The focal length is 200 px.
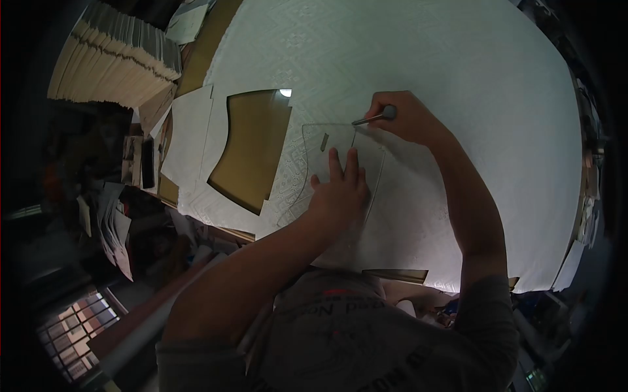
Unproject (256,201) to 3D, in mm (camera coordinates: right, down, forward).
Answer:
(-117, 23, 426)

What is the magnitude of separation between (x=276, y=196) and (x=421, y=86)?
1.285 ft

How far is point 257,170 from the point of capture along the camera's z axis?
42.1 cm

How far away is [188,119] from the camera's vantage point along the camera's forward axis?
0.440 metres

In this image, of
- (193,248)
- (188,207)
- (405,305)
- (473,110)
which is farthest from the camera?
(193,248)

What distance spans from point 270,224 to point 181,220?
1571mm

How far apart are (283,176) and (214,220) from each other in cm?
21.4

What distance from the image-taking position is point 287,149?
0.405 metres

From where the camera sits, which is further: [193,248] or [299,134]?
[193,248]

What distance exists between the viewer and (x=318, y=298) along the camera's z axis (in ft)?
1.093

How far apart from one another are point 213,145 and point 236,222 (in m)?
0.192

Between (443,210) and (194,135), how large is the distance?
615 mm

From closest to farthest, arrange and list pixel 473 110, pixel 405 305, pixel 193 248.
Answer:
1. pixel 473 110
2. pixel 405 305
3. pixel 193 248

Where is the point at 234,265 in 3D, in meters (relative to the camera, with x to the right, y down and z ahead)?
(-0.095, 0.093, 0.224)

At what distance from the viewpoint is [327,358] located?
0.632ft

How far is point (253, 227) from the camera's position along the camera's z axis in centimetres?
43.7

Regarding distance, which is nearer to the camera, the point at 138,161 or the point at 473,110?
the point at 473,110

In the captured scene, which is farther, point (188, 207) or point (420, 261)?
point (188, 207)

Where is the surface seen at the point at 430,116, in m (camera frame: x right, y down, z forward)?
(0.185, -0.115, 0.255)

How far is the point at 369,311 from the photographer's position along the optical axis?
0.278 m

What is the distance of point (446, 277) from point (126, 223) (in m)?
1.452

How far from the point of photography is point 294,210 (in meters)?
0.416

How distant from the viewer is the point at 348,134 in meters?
0.378
